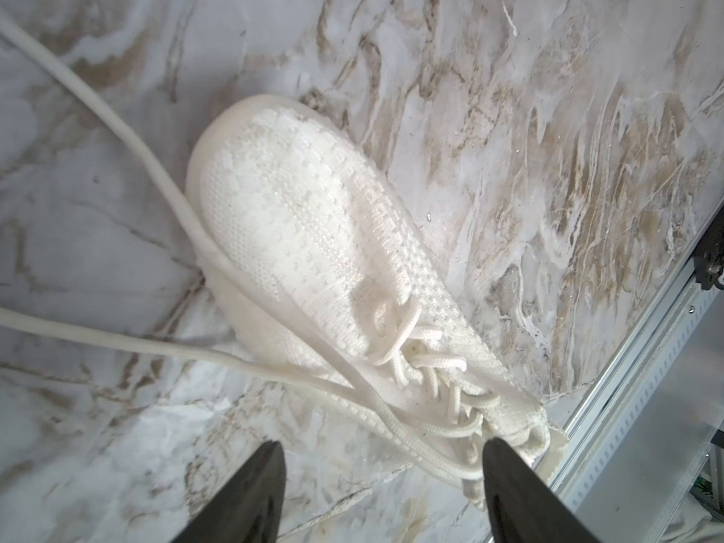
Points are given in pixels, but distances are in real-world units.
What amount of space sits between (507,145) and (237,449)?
21.9cm

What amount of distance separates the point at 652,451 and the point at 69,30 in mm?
686

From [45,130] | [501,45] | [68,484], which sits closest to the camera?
[45,130]

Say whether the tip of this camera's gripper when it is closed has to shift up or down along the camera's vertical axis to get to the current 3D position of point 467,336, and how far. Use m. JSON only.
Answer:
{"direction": "up", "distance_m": 0.024}

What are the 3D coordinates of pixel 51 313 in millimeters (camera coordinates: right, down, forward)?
(-109, 14, 116)

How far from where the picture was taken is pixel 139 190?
11.9cm

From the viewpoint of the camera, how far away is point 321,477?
17.8 cm

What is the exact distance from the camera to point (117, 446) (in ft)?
0.43

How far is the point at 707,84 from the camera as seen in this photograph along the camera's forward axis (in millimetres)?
266

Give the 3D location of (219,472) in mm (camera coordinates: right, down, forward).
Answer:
(-69, 93, 152)

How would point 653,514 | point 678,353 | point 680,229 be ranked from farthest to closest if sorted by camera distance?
point 653,514 > point 678,353 > point 680,229

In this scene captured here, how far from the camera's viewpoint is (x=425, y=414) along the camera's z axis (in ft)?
0.41

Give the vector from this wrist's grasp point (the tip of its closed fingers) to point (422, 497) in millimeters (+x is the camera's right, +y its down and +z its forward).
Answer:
(39, 104, 125)

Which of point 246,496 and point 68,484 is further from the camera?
point 68,484

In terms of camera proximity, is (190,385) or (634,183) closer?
(190,385)

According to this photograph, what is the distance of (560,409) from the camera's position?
0.28 meters

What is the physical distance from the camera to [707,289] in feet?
1.13

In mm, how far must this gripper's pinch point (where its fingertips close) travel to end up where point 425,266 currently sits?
68

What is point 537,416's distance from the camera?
0.468 feet

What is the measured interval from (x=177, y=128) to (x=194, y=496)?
0.507ft

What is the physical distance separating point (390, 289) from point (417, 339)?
22 millimetres

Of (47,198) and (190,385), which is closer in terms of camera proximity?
(47,198)

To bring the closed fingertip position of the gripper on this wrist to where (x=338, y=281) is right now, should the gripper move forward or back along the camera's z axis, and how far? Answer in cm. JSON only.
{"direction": "forward", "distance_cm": 2.6}

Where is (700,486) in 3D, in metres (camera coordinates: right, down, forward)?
(0.804, 0.474, 0.644)

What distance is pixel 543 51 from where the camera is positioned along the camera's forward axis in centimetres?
18.2

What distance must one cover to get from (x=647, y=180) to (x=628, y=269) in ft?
0.25

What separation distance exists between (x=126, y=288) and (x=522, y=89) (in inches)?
8.82
